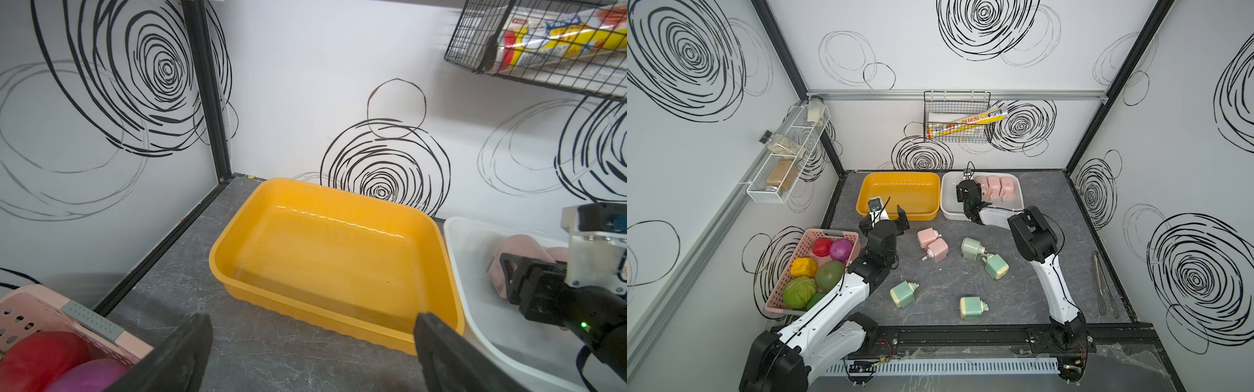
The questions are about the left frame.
Query: So how long's the yellow box at (217, 257)?
Options: 35.2 centimetres | 70.3 centimetres | 140.4 centimetres
Result: 35.2 centimetres
Query: 60 centimetres wide hole, the yellow box at (217, 257) pass or not
Options: No | Yes
Result: Yes
Query: What's the camera depth reading for the yellow box at (217, 257)?
Options: 58.6 centimetres | 31.7 centimetres
Result: 31.7 centimetres
